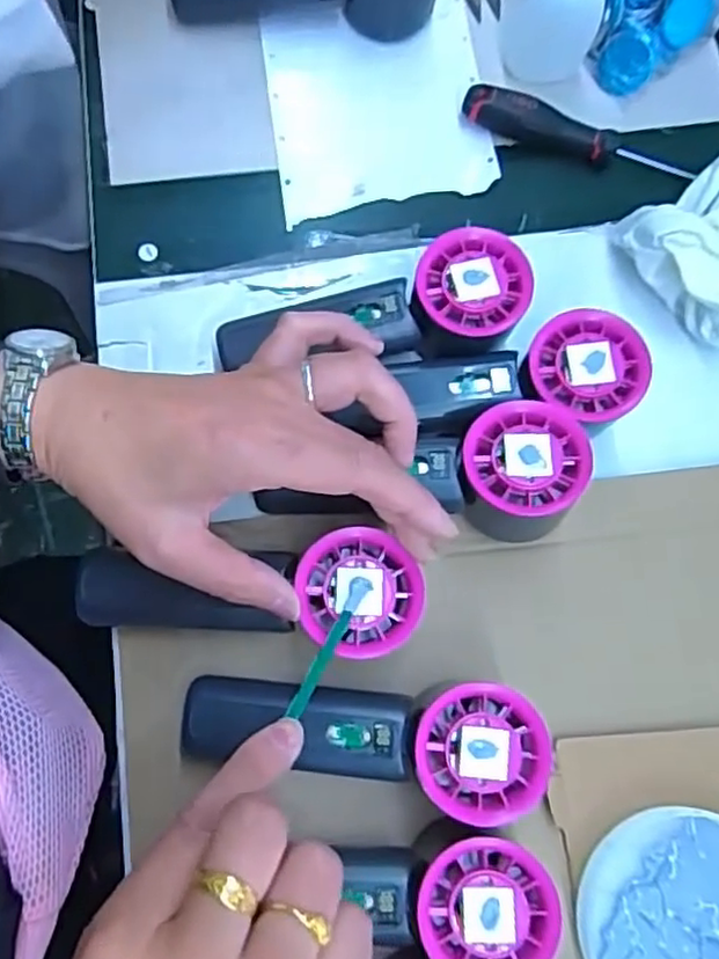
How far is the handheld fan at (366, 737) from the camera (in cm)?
33.8
